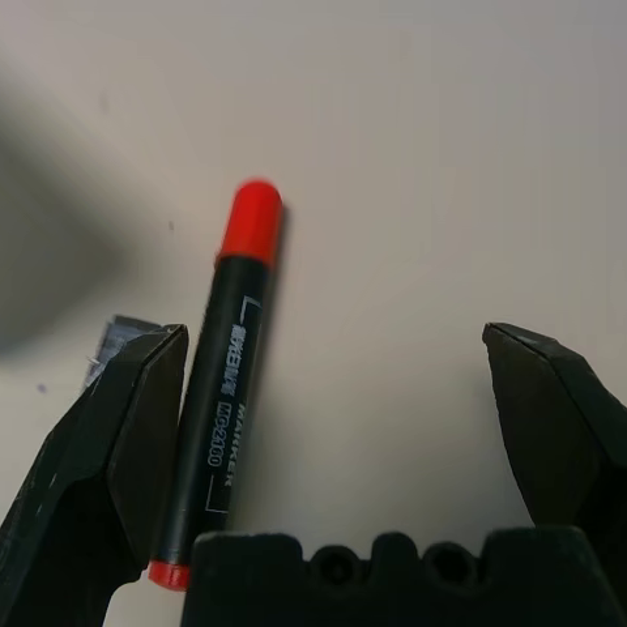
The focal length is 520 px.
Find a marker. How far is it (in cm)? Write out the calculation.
Position in the image: (216, 408)
Endpoints: (179, 589), (261, 182)
Span in pixels = sqrt((261 - 179)^2 + (589 - 182)^2) = 415 px
Physical span ≈ 12.0 cm
Depth = focal length * physical span / span in pixels = 520 * 12.0 / 415 = 15.0 cm
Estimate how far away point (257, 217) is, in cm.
16.5
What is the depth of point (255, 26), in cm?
22.0
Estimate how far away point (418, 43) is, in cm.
22.4
